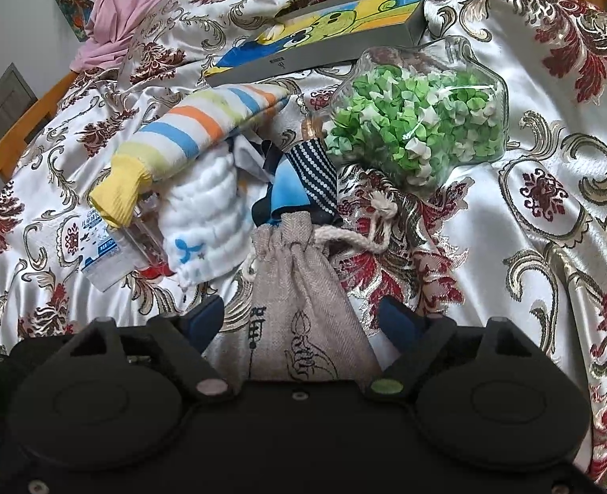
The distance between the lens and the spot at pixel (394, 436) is 43 mm.
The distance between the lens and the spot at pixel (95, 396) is 45 mm.
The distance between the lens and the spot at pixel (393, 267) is 161 mm.
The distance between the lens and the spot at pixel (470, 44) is 195 mm.
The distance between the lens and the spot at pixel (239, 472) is 37 mm.
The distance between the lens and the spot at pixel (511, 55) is 167 mm.
